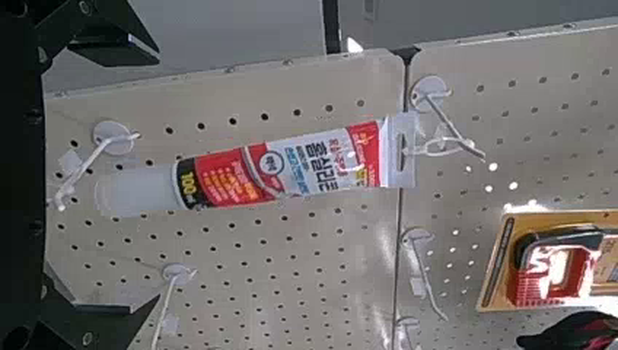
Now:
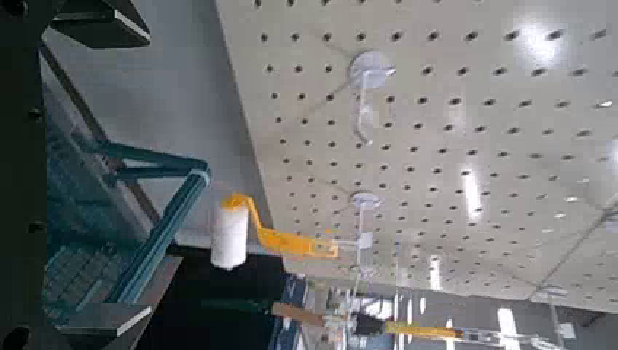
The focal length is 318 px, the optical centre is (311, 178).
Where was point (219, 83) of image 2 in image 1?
[65, 289]
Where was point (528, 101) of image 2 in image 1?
[297, 271]
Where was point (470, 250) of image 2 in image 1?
out of view
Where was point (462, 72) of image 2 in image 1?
[245, 263]
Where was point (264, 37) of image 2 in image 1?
[88, 264]
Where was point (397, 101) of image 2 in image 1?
[208, 287]
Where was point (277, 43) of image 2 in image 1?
[99, 268]
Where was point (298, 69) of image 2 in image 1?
[123, 279]
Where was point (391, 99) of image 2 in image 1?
[204, 286]
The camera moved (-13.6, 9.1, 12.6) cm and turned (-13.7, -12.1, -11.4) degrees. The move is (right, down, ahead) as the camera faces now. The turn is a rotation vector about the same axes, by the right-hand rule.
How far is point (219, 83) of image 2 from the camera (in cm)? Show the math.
Same point in image 1: (65, 289)
Lens distortion: small
Corrected for the turn = (65, 289) rotated by (13.7, 12.1, 11.4) degrees = (157, 165)
Parallax in y = 165 - 83 = 82 px
Pixels from centre = 165 - 178 = -13 px
Depth = (focal length * move down - pixels from centre * move ahead) / parallax = (318 * 9.1 - (-13) * 12.6) / 82 = (2893.8 - (-163.8)) / 82 = 3057.6 / 82 = 37.3 cm
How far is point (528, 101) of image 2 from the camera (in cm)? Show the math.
Same point in image 1: (297, 271)
Lens distortion: small
Corrected for the turn = (297, 271) rotated by (13.7, 12.1, 11.4) degrees = (354, 195)
Parallax in x = 354 - 528 = -174 px
Pixels from centre = 354 - 311 = 43 px
Depth = (focal length * move right - pixels from centre * move ahead) / parallax = (318 * (-13.6) - 43 * 12.6) / (-174) = (-4324.8 - 541.8) / (-174) = -4866.6 / (-174) = 28.0 cm
